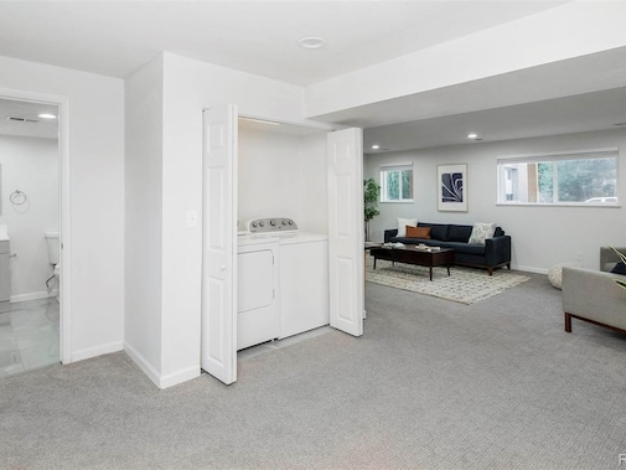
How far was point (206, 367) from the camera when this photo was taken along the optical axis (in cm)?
299

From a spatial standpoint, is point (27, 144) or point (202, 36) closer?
point (202, 36)

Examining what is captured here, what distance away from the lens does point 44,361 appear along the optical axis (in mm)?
3173

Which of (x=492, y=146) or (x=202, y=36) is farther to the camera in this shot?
(x=492, y=146)

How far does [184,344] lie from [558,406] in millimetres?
2537

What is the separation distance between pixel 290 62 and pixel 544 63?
1661mm

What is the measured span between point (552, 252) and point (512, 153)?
1.89m

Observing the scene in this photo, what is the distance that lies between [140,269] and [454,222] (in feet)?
22.1

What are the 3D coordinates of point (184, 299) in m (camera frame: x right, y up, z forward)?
(-0.95, -0.48, 2.90)

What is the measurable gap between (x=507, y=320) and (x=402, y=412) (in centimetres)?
244

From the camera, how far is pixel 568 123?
18.6ft

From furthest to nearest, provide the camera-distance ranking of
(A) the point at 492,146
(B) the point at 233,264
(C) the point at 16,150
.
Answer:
(A) the point at 492,146 → (C) the point at 16,150 → (B) the point at 233,264

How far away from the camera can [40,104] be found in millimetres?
3225

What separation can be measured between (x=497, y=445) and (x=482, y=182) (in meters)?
6.46

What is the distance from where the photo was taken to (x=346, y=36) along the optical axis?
8.21 feet

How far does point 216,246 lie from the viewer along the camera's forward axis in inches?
112

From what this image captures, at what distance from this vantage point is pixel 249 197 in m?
4.11

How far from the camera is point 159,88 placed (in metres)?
2.76

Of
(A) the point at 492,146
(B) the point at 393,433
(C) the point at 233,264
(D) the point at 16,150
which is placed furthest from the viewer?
(A) the point at 492,146

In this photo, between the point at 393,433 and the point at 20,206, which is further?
the point at 20,206

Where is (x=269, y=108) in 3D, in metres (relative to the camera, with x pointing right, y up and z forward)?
(-0.37, 1.08, 3.39)

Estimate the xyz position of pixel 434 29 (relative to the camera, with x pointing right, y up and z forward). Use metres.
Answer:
(0.73, 1.24, 2.41)

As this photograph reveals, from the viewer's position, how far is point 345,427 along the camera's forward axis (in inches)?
89.7
